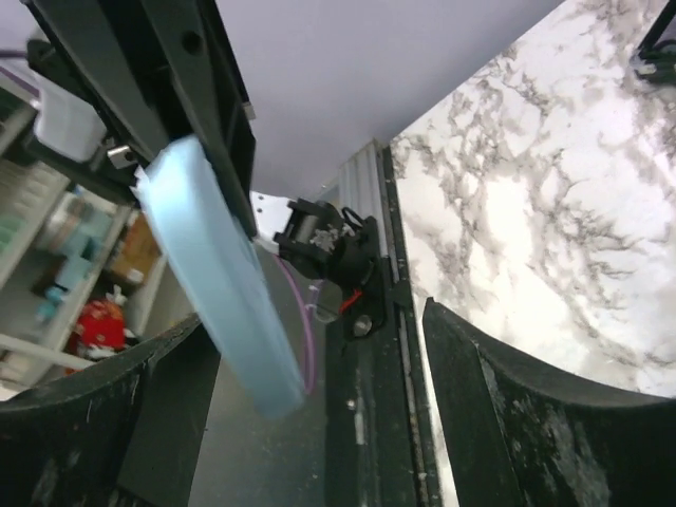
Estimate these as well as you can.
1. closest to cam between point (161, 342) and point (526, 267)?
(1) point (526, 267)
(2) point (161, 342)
2
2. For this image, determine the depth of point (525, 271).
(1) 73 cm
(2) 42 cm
2
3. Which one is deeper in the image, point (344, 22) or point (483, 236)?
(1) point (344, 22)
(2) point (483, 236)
1
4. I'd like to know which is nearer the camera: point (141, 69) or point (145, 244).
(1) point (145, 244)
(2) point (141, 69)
2
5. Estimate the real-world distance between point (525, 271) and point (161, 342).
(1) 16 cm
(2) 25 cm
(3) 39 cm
3
